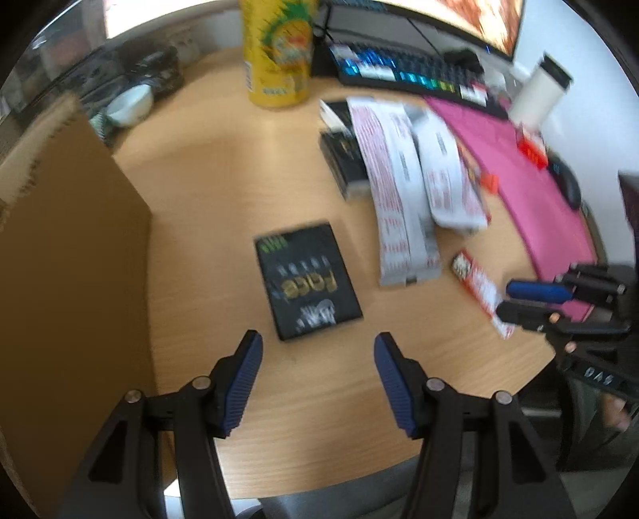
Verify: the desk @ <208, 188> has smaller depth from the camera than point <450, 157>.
no
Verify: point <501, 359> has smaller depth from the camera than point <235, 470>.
no
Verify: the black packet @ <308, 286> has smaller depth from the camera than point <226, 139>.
yes
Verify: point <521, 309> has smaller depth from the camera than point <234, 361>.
no
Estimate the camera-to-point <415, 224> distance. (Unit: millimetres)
143
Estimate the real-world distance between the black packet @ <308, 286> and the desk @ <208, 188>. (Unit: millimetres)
109
